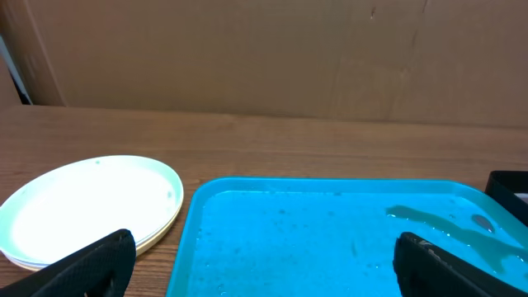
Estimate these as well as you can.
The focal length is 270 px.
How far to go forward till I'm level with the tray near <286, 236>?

approx. 16.3 cm

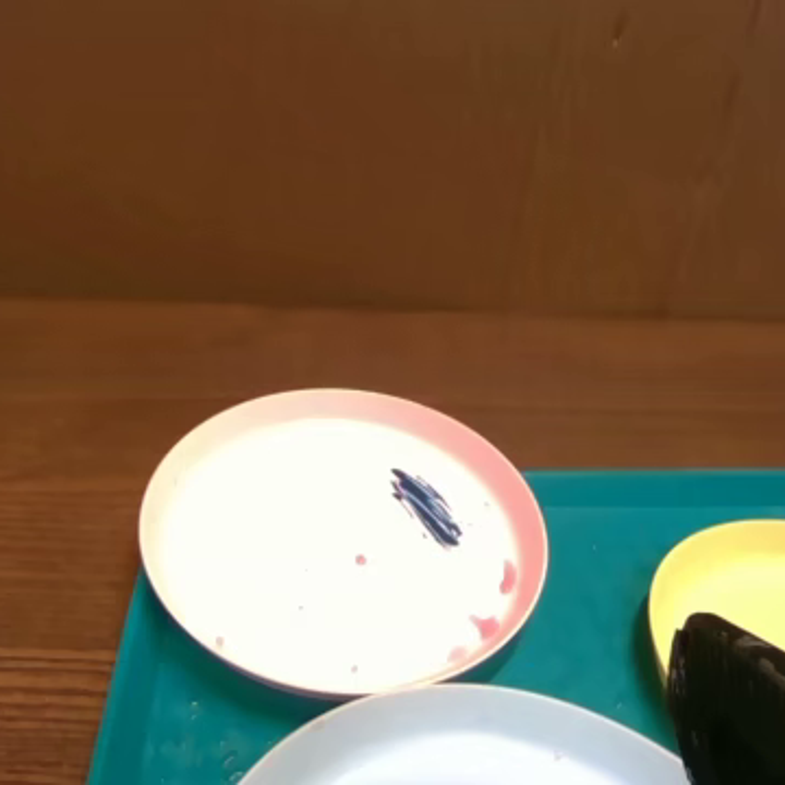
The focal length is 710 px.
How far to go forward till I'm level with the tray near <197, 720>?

approx. 11.3 cm

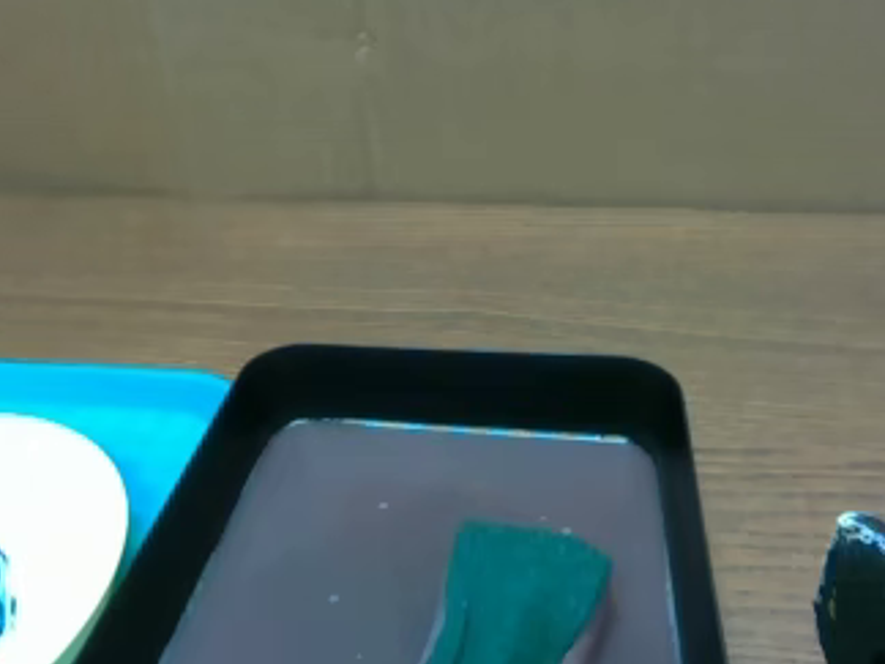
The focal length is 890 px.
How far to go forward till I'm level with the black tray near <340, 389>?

approx. 26.3 cm

